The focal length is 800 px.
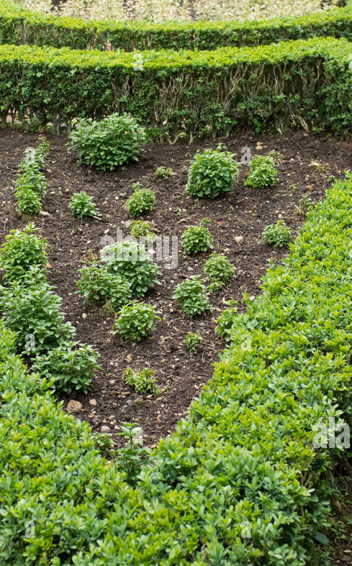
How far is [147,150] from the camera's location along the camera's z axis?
24.4 feet

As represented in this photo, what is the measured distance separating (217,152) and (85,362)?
9.15 feet

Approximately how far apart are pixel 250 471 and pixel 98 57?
566 centimetres

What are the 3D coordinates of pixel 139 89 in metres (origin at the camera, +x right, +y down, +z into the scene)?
(-0.35, -1.84, 7.59)

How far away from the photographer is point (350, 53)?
754 cm

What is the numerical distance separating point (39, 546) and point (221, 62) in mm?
5727

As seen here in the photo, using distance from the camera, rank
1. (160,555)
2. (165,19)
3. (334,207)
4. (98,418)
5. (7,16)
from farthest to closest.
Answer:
(165,19) → (7,16) → (334,207) → (98,418) → (160,555)

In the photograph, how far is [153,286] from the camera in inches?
211

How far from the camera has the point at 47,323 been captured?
452cm

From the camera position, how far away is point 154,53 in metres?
7.88

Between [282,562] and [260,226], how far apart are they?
3.62 meters

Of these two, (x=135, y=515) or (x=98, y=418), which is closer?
(x=135, y=515)

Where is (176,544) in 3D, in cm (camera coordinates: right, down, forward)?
(0, 89, 272)

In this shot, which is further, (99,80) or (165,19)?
(165,19)

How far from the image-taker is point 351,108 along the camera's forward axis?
7.27 meters

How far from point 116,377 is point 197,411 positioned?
1.13 m

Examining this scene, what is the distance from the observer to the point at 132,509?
2.95 m

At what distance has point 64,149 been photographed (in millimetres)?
7487

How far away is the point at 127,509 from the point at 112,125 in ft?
15.3

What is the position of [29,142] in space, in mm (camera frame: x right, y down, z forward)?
(-1413, -1358, 7643)

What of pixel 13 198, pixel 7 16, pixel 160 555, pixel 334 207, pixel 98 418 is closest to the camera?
pixel 160 555

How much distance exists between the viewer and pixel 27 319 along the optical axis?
4571 mm

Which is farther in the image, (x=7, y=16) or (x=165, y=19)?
(x=165, y=19)
